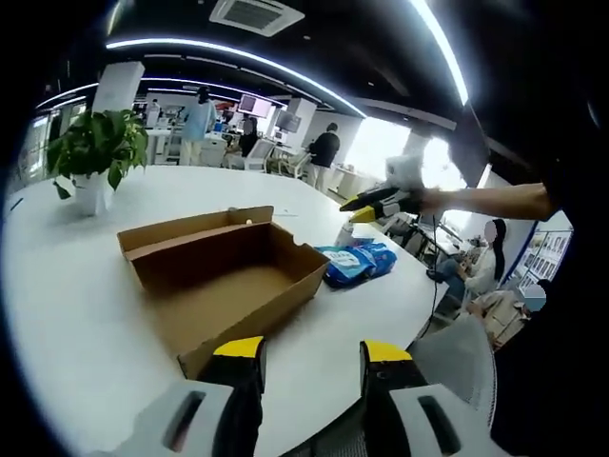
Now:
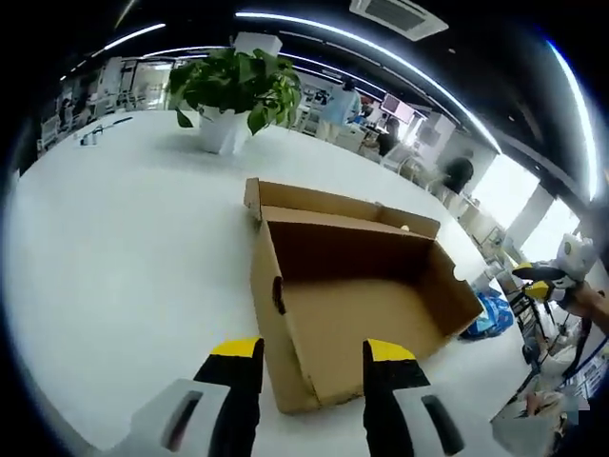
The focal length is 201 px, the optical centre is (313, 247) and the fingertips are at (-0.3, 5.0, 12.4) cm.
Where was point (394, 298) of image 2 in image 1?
[254, 280]
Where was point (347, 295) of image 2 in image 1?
[213, 291]
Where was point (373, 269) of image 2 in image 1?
[229, 264]
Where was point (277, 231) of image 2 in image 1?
[140, 265]
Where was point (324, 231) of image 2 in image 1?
[176, 251]
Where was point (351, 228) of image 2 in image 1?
[197, 240]
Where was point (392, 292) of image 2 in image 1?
[251, 276]
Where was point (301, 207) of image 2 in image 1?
[161, 239]
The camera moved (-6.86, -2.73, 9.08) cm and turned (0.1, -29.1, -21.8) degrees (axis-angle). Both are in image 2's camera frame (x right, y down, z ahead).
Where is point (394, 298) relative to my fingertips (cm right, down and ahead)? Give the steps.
In image 1: (254, 280)
Lens distortion: too large to triangulate
Estimated depth: about 29.1 cm
Right of the camera: about 12.7 cm
Down from the camera: about 8.0 cm
Offset = (right, down, depth) - fingertips = (12.7, 8.0, 29.1) - (-0.3, 5.0, 12.4) = (13.0, 3.0, 16.7) cm
Between the fingers? no
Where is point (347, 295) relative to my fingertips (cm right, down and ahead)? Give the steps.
In image 1: (213, 291)
Lens distortion: too large to triangulate
Estimated depth: about 26.2 cm
Right of the camera: about 4.6 cm
Down from the camera: about 6.4 cm
Offset = (right, down, depth) - fingertips = (4.6, 6.4, 26.2) - (-0.3, 5.0, 12.4) = (4.9, 1.4, 13.8) cm
Between the fingers? no
